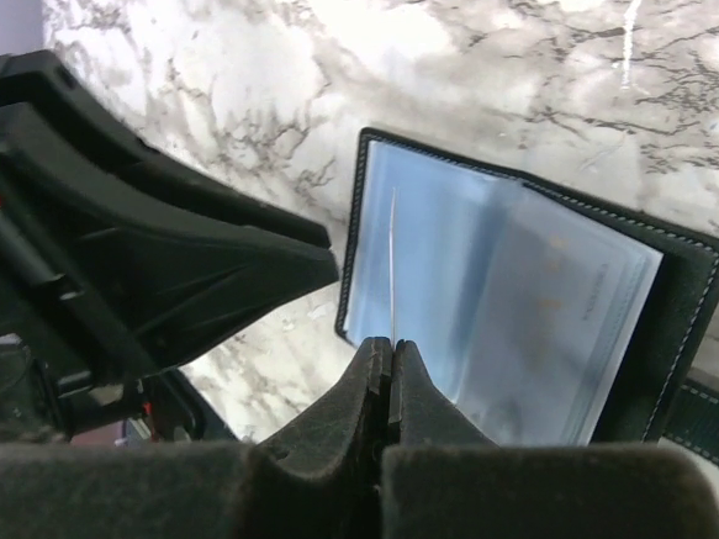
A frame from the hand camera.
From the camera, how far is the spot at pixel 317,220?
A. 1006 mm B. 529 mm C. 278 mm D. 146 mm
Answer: C. 278 mm
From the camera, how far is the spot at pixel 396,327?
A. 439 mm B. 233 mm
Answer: B. 233 mm
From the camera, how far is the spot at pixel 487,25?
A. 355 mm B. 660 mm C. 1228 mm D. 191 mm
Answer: D. 191 mm
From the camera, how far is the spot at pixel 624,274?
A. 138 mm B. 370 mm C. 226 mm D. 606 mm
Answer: A. 138 mm
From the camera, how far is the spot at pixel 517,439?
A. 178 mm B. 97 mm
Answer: A. 178 mm
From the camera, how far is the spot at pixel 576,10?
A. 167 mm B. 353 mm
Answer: A. 167 mm
